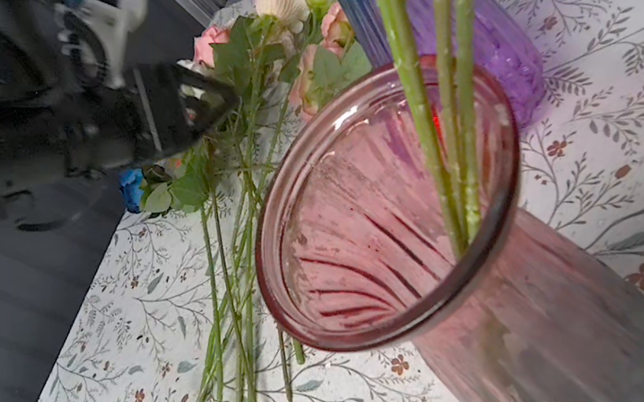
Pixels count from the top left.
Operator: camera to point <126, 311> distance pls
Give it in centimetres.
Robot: 66.7 centimetres
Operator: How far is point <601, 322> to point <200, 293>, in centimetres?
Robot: 44.0 centimetres
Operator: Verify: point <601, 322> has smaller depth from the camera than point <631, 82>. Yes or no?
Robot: Yes
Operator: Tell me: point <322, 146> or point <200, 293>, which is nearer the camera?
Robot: Point <322, 146>
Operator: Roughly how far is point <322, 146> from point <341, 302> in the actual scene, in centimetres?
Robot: 5.8 centimetres
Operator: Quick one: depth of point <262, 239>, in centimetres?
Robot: 19.6 centimetres
